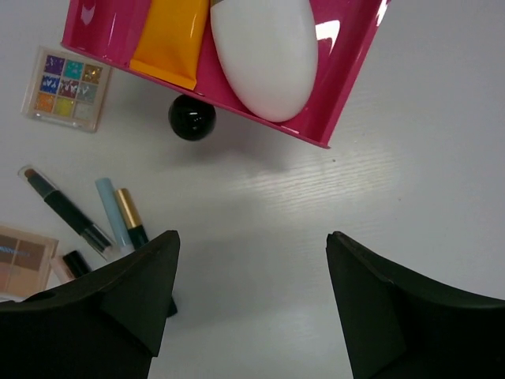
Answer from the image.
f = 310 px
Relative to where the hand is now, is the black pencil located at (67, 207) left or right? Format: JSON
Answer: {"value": "left"}
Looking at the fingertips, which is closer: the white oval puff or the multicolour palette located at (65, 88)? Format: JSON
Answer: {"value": "white oval puff"}
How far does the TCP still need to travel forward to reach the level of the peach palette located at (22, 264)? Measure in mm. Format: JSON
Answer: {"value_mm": 66}
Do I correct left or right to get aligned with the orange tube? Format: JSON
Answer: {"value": "left"}
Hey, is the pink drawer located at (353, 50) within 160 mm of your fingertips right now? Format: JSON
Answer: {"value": true}
